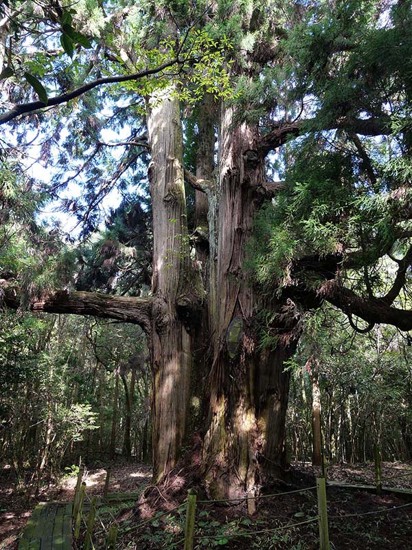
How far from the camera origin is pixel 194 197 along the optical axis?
31.3 ft

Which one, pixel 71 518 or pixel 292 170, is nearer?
pixel 292 170

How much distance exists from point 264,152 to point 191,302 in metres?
2.80

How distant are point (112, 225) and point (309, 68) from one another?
629 cm

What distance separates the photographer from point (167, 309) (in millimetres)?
6145

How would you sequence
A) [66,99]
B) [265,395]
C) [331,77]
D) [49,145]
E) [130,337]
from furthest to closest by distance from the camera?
[130,337] → [49,145] → [265,395] → [331,77] → [66,99]

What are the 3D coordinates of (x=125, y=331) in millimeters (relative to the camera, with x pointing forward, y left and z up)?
(15602, 3318, -2329)

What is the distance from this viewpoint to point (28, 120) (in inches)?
296

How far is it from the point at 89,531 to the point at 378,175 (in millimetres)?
4880

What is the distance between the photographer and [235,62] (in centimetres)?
653

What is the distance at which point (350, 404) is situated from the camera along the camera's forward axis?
1466cm

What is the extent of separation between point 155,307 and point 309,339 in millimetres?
2606

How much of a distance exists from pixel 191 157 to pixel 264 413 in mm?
6391

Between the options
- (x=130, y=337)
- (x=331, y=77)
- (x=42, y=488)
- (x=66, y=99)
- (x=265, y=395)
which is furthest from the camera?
(x=130, y=337)

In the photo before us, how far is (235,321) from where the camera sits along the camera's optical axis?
554cm

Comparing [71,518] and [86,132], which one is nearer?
[71,518]

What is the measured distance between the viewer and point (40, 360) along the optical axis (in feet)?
32.5

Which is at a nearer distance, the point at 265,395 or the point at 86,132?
the point at 265,395

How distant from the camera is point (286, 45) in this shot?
4.61m

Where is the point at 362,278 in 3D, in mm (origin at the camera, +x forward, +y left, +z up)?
(4605, -1904, -38)

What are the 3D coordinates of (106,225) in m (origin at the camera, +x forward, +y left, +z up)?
(9.48, 2.48, 1.23)

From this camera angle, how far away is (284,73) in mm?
4934

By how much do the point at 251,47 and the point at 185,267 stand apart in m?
3.67
